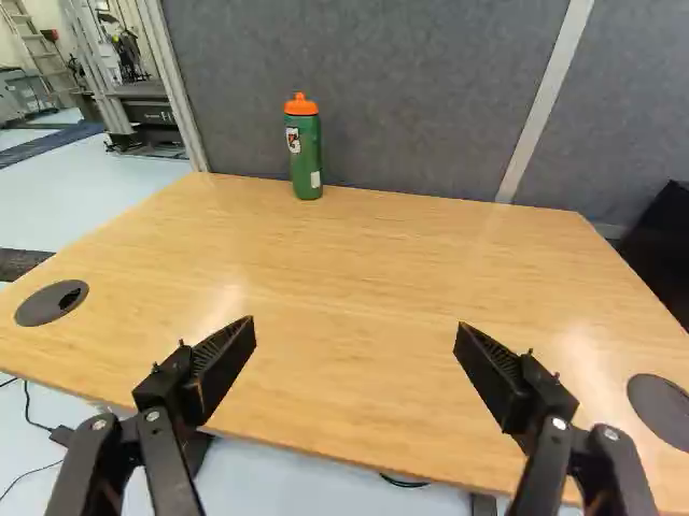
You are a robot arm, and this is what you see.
A gripper closing on the green bottle needs an opening of about 7 cm.
